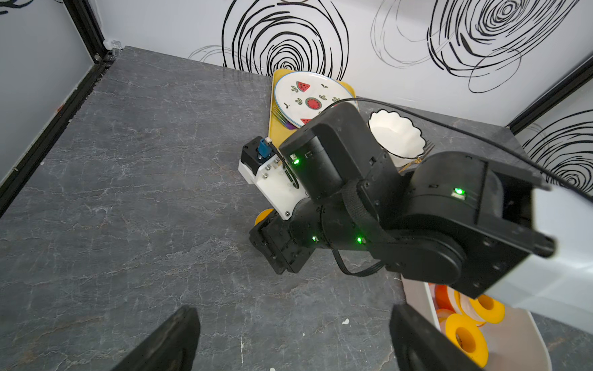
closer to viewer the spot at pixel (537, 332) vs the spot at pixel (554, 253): The spot at pixel (554, 253).
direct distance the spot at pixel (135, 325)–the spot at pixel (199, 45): 55 cm.
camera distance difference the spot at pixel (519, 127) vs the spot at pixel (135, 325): 47 cm.
